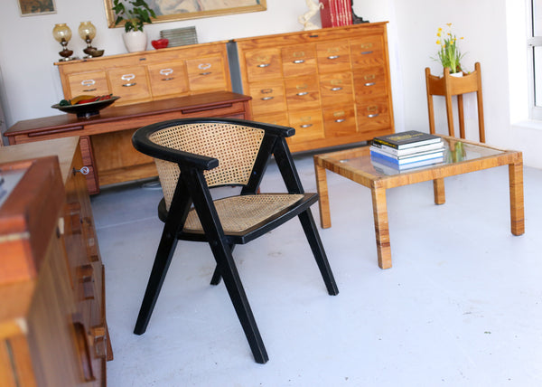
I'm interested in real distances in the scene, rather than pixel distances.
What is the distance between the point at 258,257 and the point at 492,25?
2528mm

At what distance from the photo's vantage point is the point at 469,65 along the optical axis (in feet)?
14.0

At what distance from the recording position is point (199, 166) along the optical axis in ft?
5.52

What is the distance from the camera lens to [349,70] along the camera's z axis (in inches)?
190

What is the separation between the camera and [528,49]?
3.79 m

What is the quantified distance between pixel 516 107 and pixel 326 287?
2401 millimetres

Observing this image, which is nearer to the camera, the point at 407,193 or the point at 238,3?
the point at 407,193

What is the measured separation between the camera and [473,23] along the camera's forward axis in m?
4.13

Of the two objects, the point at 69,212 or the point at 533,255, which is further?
the point at 533,255

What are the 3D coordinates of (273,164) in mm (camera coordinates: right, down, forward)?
(20, -265, 5023)

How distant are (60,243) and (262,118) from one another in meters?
3.74

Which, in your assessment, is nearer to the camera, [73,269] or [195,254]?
[73,269]

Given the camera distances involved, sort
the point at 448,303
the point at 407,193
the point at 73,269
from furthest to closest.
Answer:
the point at 407,193 > the point at 448,303 > the point at 73,269

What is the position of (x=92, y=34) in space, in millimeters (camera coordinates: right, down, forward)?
(-1488, -1322, 4641)

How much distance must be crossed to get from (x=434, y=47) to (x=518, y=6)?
1.02 meters

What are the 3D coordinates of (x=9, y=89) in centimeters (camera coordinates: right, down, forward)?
(-224, -90, 478)

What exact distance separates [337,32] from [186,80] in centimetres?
135

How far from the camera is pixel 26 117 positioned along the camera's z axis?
4.85m

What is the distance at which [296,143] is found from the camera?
475 centimetres

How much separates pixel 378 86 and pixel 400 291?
313 cm

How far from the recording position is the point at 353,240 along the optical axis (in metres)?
2.76

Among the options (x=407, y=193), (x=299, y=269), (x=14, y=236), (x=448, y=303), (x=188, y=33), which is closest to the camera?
(x=14, y=236)

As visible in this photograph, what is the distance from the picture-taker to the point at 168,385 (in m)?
1.72
